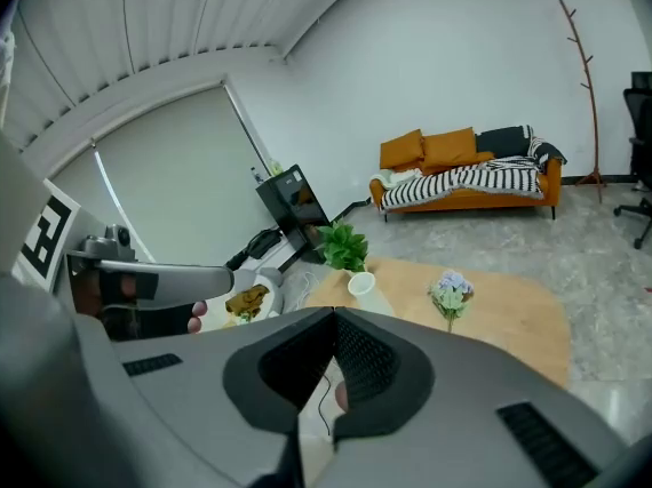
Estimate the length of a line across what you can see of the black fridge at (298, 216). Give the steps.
Physical span ≈ 102.2 cm
Edges: (276, 176), (323, 261)
Apparent span = √((323 − 276)² + (261 − 176)²) = 97 px
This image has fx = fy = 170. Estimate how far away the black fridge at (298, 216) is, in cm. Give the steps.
Depth = focal length × physical span / apparent span = 170 × 102.2 / 97 = 179.1 cm
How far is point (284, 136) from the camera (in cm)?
212.5
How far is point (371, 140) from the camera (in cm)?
217.6
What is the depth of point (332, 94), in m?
2.079
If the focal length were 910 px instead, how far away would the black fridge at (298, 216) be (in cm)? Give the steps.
Depth = focal length × physical span / apparent span = 910 × 102.2 / 97 = 958.8 cm
